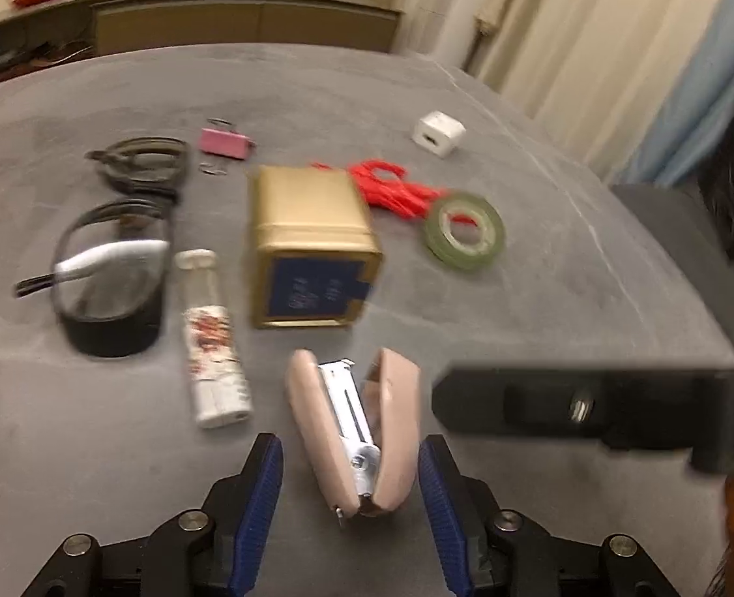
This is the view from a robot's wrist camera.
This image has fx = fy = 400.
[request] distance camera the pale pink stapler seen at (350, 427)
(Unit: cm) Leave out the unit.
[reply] 12.0
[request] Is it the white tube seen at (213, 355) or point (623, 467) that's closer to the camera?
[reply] white tube seen at (213, 355)
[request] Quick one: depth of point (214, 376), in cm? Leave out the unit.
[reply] 13.3
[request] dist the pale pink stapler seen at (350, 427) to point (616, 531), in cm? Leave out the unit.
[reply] 14.9
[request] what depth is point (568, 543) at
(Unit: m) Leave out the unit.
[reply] 0.063
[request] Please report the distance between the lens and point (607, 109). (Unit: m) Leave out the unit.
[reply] 1.271
